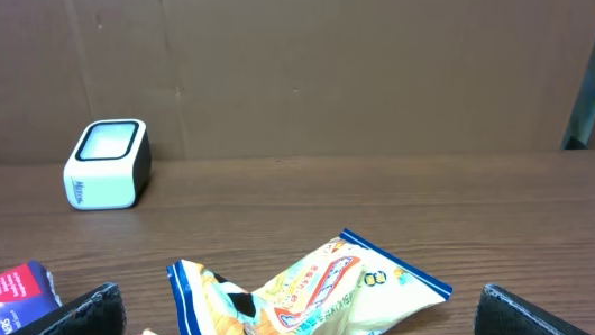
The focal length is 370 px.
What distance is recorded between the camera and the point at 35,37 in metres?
0.559

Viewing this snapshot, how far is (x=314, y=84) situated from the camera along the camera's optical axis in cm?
60.1

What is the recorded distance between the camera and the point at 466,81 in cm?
60.4

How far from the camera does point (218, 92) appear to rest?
0.602 m

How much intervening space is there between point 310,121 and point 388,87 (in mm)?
143

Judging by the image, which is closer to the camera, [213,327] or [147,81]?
[213,327]

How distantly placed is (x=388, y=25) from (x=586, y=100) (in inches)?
14.95

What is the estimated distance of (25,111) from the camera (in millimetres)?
608

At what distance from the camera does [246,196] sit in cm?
52.1

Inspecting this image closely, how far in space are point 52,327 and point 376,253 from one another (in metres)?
0.299

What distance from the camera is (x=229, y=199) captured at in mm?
512

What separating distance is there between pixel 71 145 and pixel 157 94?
0.617 ft

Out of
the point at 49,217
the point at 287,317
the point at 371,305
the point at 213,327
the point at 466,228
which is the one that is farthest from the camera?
the point at 49,217

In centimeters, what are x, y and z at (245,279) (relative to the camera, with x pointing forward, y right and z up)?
(36.5, -5.2, -11.2)

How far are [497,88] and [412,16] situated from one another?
19.5cm

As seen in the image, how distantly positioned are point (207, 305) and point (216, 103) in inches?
16.64

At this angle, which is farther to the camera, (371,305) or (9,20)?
(9,20)

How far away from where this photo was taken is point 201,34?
56.3 cm

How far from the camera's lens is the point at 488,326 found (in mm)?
88

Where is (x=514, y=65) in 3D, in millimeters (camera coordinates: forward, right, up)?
(595, 357, 167)

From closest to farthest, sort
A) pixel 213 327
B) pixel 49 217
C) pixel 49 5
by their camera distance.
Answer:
pixel 213 327 → pixel 49 217 → pixel 49 5

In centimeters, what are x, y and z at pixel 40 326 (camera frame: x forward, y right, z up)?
(6.8, -4.9, -3.0)

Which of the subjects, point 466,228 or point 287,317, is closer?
point 287,317
